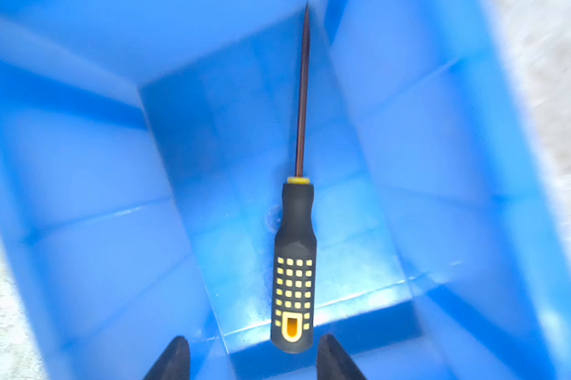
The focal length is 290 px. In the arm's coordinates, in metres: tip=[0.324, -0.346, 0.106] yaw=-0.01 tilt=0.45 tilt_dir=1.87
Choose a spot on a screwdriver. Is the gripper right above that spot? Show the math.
Screwdriver: pixel (294, 268)
Where the gripper would land: (274, 265)
Gap right in the picture ≈ 0.012 m
Gap up in the picture ≈ 0.000 m
Picture right, in the arm's axes = (cos(yaw), sin(yaw)) = (cos(-0.01), sin(-0.01)) = (1.000, -0.010)
Picture up, in the arm's axes = (-sin(yaw), cos(yaw)) = (0.010, 1.000)
Move = gap right × picture right + gap up × picture up = 0.012 × (1.000, -0.010) + 0.000 × (0.010, 1.000) = (0.012, 0.000) m
Target = tip + move = (0.324, -0.346) + (0.012, 0.000) = (0.336, -0.346) m
Length of the move = √(0.012² + 0.000²) = 0.012 m
Lined up (within 0.02 m)? 0.012 < 0.02, so yes
